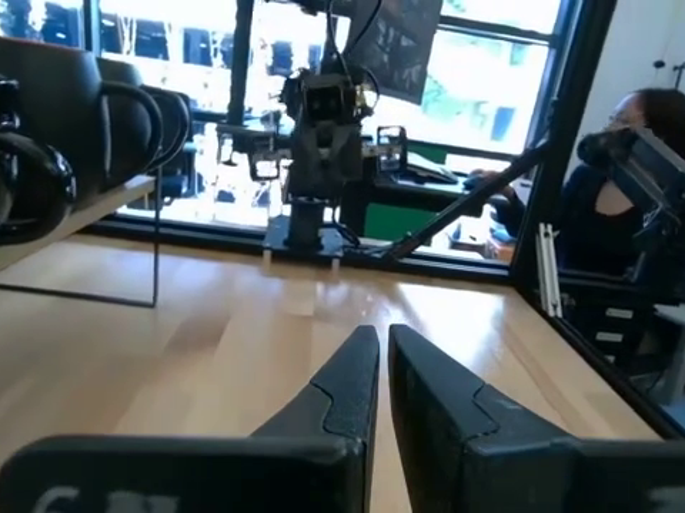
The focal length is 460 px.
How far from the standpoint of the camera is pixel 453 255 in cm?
81.5

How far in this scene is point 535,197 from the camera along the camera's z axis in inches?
28.32

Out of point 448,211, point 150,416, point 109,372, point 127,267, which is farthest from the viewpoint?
point 448,211

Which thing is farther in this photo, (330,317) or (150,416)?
(330,317)

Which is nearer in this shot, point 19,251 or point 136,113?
point 19,251

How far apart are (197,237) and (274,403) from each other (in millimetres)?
412

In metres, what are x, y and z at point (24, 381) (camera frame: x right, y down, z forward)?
(-0.259, 0.102, 0.369)

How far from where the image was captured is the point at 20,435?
315 millimetres

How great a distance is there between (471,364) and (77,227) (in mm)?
402

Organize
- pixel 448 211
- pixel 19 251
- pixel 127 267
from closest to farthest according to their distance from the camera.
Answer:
pixel 19 251, pixel 127 267, pixel 448 211

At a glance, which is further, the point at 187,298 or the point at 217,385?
the point at 187,298

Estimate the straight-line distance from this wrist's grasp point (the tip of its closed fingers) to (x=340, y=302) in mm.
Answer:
507

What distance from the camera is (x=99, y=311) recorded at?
49.5 cm

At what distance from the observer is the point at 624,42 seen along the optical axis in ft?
9.625

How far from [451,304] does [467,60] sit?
2.844 m

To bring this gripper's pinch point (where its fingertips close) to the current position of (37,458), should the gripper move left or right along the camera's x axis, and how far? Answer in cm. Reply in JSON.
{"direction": "left", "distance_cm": 3.2}

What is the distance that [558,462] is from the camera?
0.123 ft

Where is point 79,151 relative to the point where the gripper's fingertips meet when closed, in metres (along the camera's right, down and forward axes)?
(-0.180, -0.089, 0.188)

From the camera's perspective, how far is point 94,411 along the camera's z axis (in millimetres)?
349

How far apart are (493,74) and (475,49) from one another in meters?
0.204

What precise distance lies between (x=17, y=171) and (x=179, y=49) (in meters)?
2.982

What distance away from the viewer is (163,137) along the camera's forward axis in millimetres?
407

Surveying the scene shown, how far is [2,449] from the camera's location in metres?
0.302

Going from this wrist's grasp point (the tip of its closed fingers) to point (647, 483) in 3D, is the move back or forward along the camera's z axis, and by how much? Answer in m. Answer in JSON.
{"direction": "back", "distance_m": 0.074}

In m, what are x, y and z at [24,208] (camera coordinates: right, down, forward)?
(-0.166, -0.025, 0.238)

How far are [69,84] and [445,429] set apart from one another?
31.6cm

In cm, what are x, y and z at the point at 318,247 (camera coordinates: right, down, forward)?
(-3.8, -1.5, 74.0)
